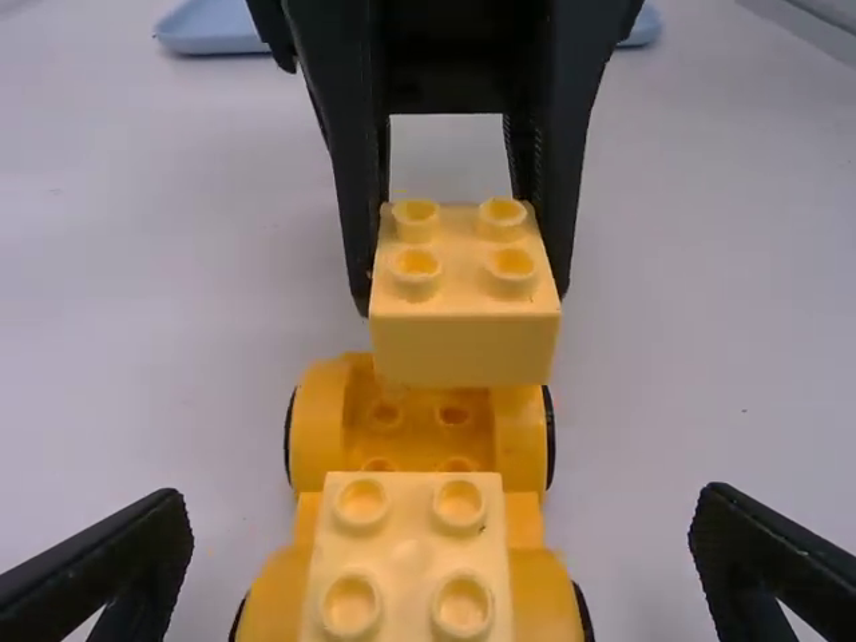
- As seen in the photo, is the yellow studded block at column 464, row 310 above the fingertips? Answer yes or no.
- Yes
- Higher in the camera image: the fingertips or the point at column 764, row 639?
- The fingertips
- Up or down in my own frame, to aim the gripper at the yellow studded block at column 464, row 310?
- Up
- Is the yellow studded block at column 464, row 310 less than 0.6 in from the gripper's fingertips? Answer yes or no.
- No
